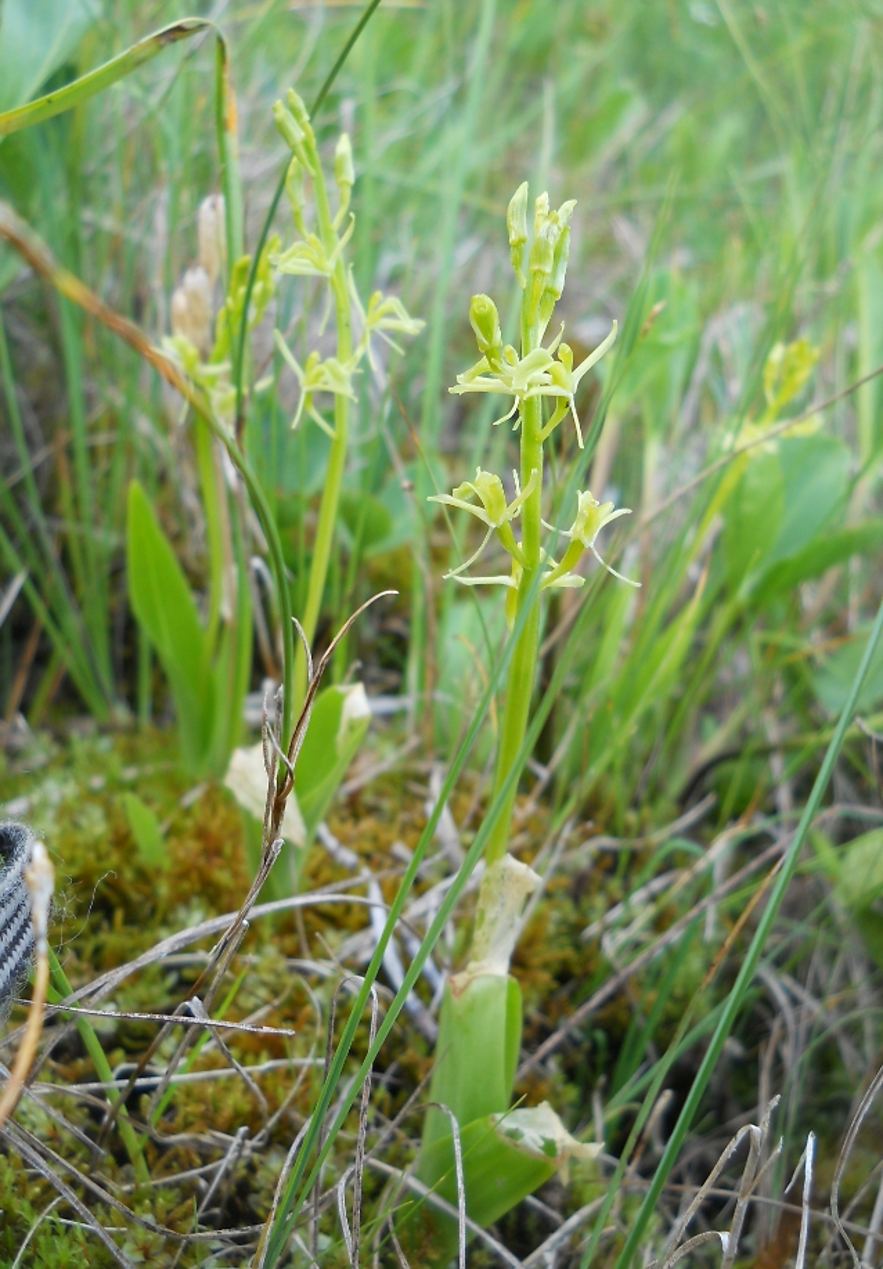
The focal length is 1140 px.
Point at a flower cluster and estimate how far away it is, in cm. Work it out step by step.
Location: (330, 265)
Edges: (291, 90), (332, 436)
Apparent size = sqrt((332 - 291)**2 + (436 - 90)**2) = 348 px
True size ~ 4.8 cm
Distance from the camera = focal length * true size / apparent size = 1140 * 4.8 / 348 = 15.7 cm
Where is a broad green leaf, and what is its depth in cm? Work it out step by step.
Location: (169, 624)
Edges: (133, 480), (202, 765)
Apparent size = sqrt((202 - 133)**2 + (765 - 480)**2) = 293 px
True size ~ 5.1 cm
Distance from the camera = focal length * true size / apparent size = 1140 * 5.1 / 293 = 19.8 cm
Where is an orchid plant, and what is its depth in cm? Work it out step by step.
Location: (508, 882)
Edges: (433, 1264), (541, 201)
Apparent size = sqrt((541 - 433)**2 + (1264 - 201)**2) = 1068 px
True size ~ 13.3 cm
Distance from the camera = focal length * true size / apparent size = 1140 * 13.3 / 1068 = 14.2 cm
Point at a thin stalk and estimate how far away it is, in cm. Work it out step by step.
Location: (533, 616)
Edges: (500, 857), (525, 296)
Apparent size = sqrt((525 - 500)**2 + (857 - 296)**2) = 562 px
True size ~ 6.8 cm
Distance from the camera = focal length * true size / apparent size = 1140 * 6.8 / 562 = 13.8 cm
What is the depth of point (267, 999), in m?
0.181
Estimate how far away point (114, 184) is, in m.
0.260
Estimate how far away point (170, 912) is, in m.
0.193
